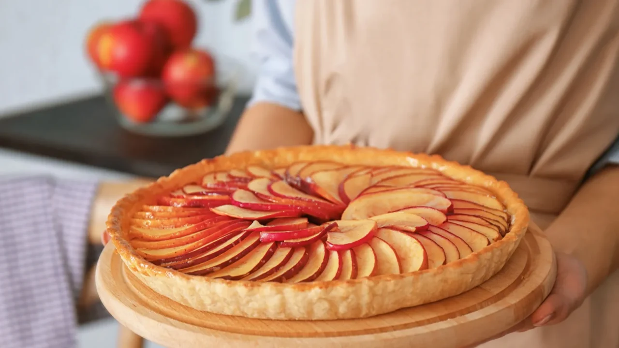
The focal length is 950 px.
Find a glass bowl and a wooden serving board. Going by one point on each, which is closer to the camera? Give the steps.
Glass bowl: at (176, 111), depth: about 119.0 cm
Wooden serving board: at (322, 334), depth: about 57.7 cm
Comparison: 57.7 < 119.0
Closer: wooden serving board
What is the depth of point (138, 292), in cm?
62.2
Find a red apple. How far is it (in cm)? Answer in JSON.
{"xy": [190, 78], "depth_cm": 113.0}
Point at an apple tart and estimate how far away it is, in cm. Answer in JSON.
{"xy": [317, 232], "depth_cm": 63.2}
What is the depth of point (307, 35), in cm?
80.4
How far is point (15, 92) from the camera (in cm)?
145.3
